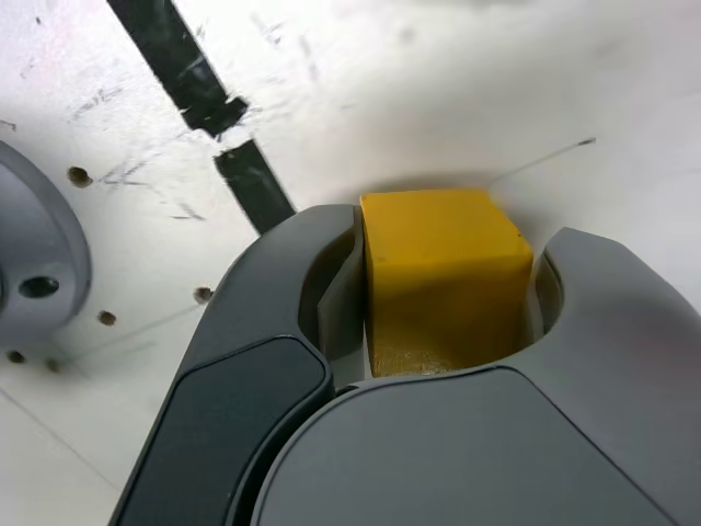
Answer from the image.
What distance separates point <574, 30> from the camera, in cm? 14.9 centimetres
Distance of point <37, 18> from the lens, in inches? 6.0 inches
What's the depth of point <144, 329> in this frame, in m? 0.214 metres
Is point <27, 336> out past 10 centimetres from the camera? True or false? true
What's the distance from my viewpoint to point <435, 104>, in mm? 162 millimetres
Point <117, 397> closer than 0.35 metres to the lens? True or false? true
